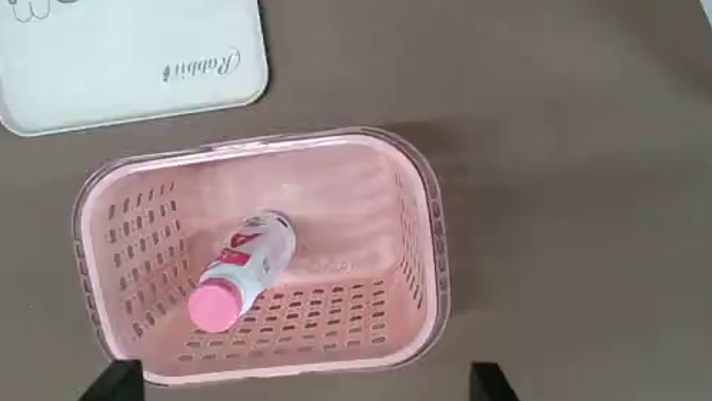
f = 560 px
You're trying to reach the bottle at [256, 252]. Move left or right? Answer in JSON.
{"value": "left"}
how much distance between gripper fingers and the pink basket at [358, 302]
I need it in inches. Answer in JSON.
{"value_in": 16.1}
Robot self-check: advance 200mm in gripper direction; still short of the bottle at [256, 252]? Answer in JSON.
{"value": true}
